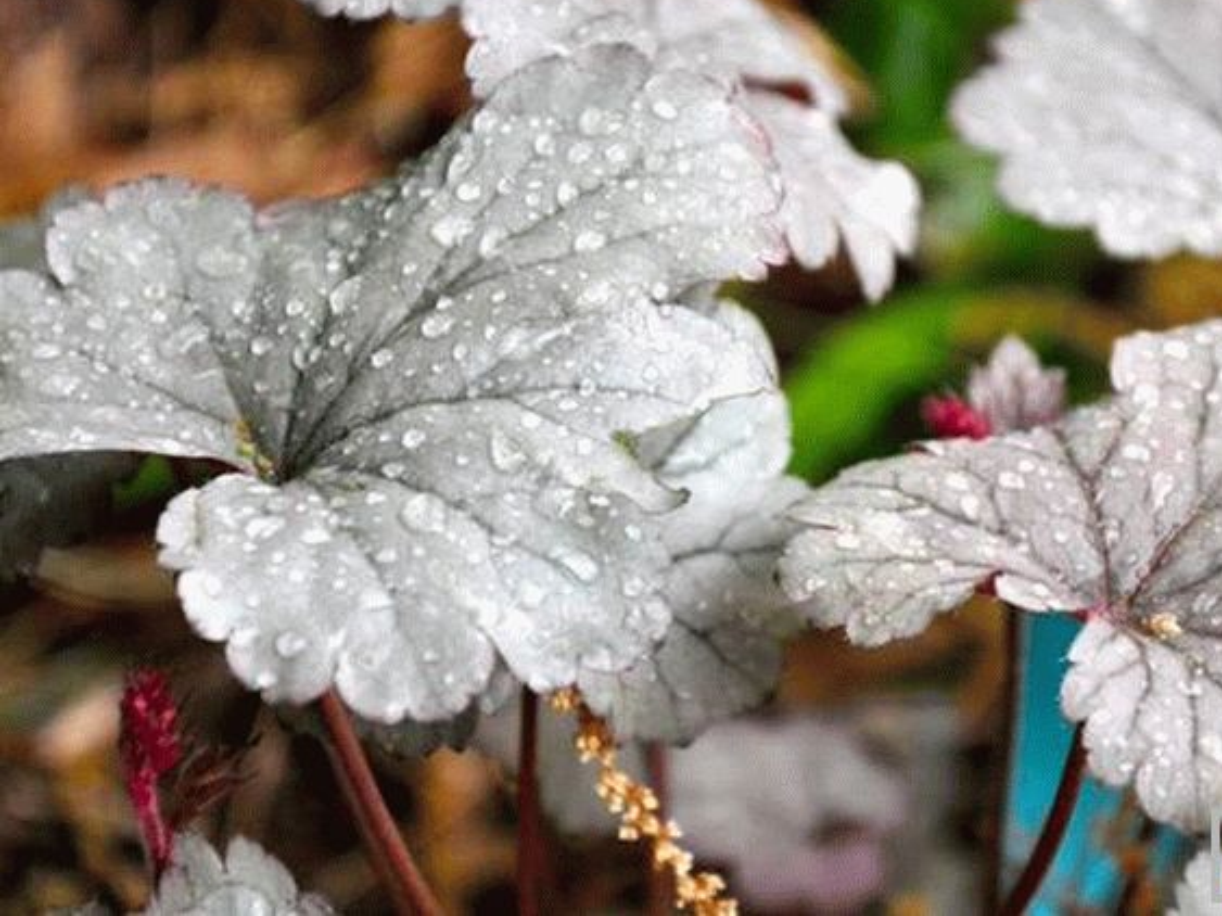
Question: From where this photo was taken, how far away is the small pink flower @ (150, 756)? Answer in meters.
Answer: 0.372

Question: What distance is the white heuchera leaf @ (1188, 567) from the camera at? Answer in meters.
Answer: 0.391

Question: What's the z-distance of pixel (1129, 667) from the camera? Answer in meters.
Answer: 0.376

